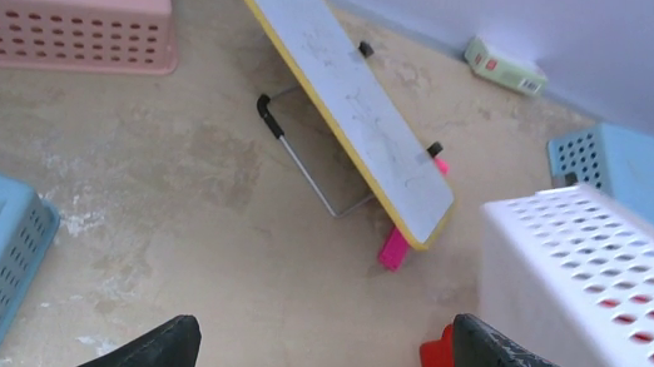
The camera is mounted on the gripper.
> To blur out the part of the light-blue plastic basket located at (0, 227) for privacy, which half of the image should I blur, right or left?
left
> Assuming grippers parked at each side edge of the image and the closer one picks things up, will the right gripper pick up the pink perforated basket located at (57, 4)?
no
